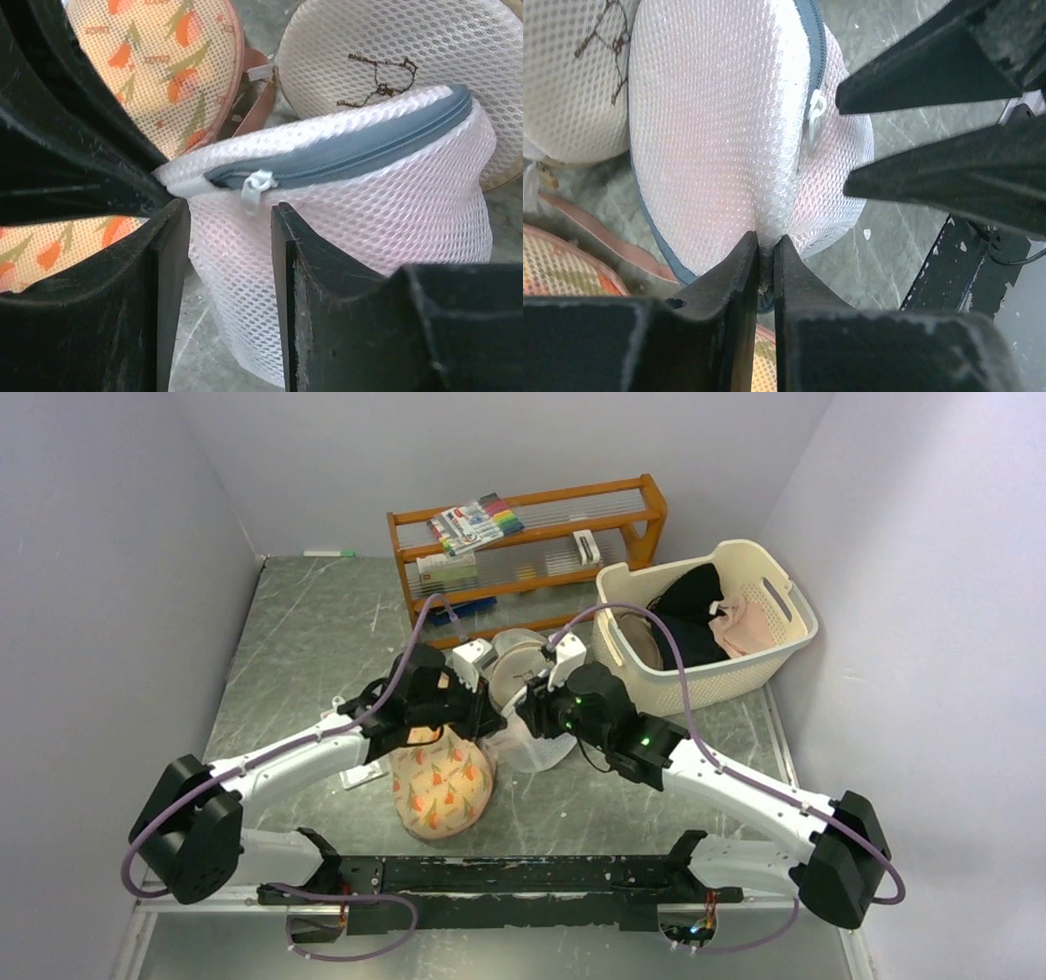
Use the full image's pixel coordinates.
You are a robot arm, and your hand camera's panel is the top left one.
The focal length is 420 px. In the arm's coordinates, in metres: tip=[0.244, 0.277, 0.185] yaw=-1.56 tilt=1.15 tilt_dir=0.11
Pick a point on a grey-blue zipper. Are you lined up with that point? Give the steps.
Grey-blue zipper: at (349, 147)
Spot straight below the gripper: (241, 218)
Error right in the picture ≈ 0.043 m
Error up in the picture ≈ 0.020 m
Picture right, in the arm's axes = (cos(yaw), sin(yaw)) = (cos(-1.56), sin(-1.56)) = (0.011, -1.000)
Picture up, in the arm's axes = (-sin(yaw), cos(yaw)) = (1.000, 0.011)
Move = error right × picture right + error up × picture up = 0.043 × (0.011, -1.000) + 0.020 × (1.000, 0.011) = (0.020, -0.043) m
New position = tip + move = (0.244, 0.277) + (0.020, -0.043) = (0.264, 0.234) m
Distance to move = √(0.020² + (-0.043)²) = 0.047 m
Lined up (within 0.02 m)? 0.047 ≥ 0.02, so no
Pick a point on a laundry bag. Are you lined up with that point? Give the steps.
Laundry bag: at (369, 200)
Spot straight below the gripper: (241, 218)
Error right in the picture ≈ 0.049 m
Error up in the picture ≈ 0.003 m
Picture right, in the arm's axes = (cos(yaw), sin(yaw)) = (cos(-1.56), sin(-1.56)) = (0.011, -1.000)
Picture up, in the arm's axes = (-sin(yaw), cos(yaw)) = (1.000, 0.011)
Move = error right × picture right + error up × picture up = 0.049 × (0.011, -1.000) + 0.003 × (1.000, 0.011) = (0.004, -0.049) m
New position = tip + move = (0.244, 0.277) + (0.004, -0.049) = (0.248, 0.228) m
Distance to move = √(0.004² + (-0.049)²) = 0.049 m
Lined up (within 0.02 m)? 0.049 ≥ 0.02, so no
